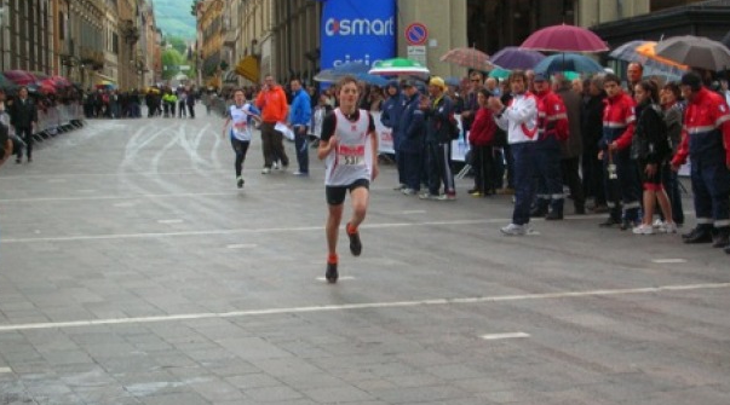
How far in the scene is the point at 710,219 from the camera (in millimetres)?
13394

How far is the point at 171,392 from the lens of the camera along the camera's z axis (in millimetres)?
6799

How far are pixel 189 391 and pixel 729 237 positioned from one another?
304 inches

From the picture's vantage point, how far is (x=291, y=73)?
51007 millimetres

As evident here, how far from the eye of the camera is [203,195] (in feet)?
64.8

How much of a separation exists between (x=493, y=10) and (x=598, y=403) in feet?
110

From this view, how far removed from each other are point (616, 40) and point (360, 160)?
59.6ft

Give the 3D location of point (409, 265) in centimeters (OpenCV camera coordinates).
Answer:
(41, 57, 1185)

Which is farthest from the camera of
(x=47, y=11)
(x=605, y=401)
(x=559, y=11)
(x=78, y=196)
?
(x=47, y=11)

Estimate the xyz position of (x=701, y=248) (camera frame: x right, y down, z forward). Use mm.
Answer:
(3363, 460, 13002)

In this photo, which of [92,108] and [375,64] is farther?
[92,108]

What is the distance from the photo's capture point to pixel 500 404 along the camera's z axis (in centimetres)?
646

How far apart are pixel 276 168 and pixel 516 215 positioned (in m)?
11.9

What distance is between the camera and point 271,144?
2468cm

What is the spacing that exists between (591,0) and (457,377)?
29.1 metres

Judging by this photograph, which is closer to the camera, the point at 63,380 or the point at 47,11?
the point at 63,380

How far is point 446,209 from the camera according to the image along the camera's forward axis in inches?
689

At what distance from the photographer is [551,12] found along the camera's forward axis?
37873 millimetres

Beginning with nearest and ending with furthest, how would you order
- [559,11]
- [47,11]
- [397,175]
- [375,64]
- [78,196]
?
1. [78,196]
2. [397,175]
3. [375,64]
4. [559,11]
5. [47,11]

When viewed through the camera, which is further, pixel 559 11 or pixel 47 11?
pixel 47 11

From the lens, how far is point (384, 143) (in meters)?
27.5

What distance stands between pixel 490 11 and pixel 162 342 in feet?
105

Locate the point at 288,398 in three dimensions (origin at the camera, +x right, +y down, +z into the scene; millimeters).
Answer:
(-386, 993, 6640)
